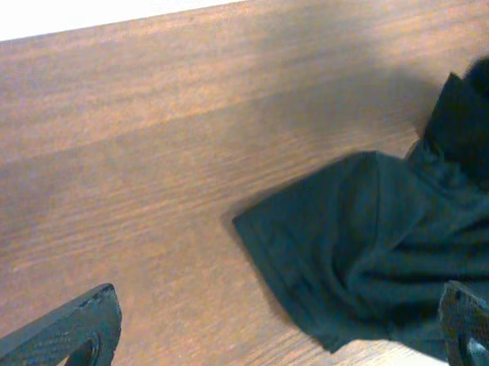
### My fingers vs the black fabric at (479, 212): how far apart, left to right?
right by 210 millimetres

### How far must you still advance to be level with the black fabric at (479, 212)?
231 millimetres

